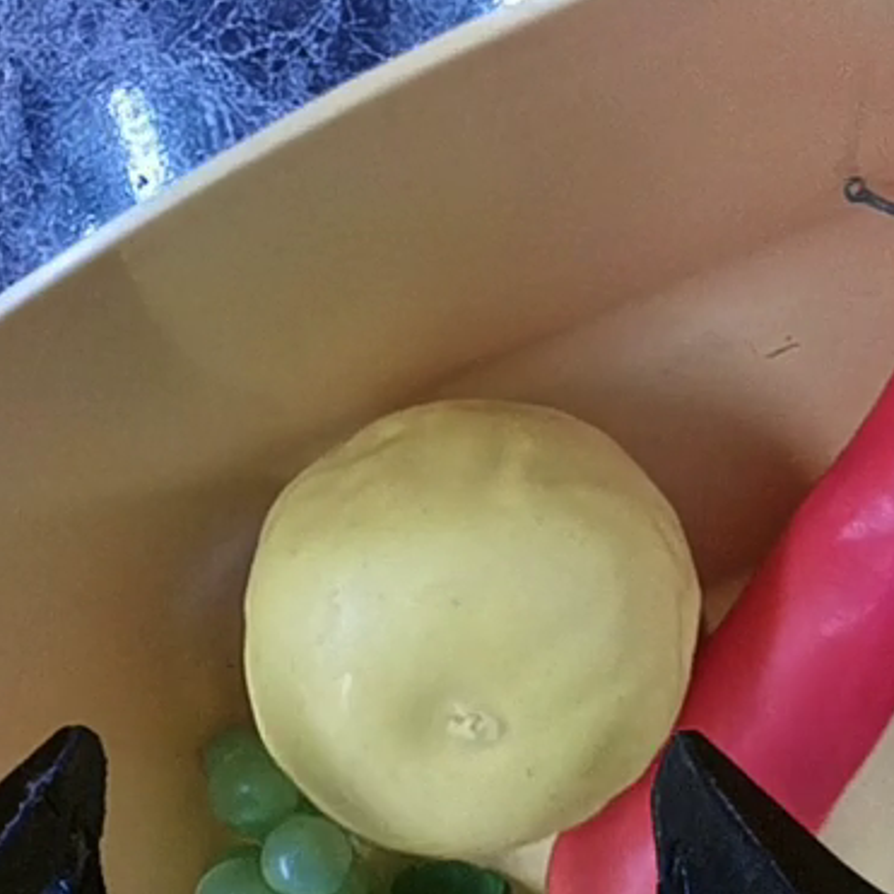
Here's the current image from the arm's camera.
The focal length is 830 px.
which object is farther from the fingertips, the green fruit located at <307, 854> or the yellow fruit located at <473, 601>? just the name please. -> green fruit
Which direction, right or left, gets the red pepper located at <803, 673> over to the yellow fruit located at <473, 601>? -> left
In the image, is the red pepper located at <803, 673> down or up with respect to the green fruit located at <307, 854>? -> up
